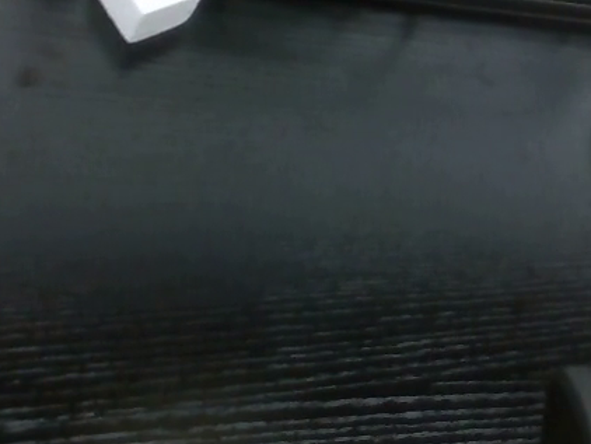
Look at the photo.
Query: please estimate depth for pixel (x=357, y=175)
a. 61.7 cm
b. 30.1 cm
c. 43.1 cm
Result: c
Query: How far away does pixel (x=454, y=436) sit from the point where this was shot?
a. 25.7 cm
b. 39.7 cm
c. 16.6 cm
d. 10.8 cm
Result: b
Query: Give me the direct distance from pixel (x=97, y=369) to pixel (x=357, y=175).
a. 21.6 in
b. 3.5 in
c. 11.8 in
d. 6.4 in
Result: d
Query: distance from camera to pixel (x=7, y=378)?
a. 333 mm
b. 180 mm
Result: a
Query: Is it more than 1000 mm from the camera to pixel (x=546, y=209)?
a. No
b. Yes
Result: a
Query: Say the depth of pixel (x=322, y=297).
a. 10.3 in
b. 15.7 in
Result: b
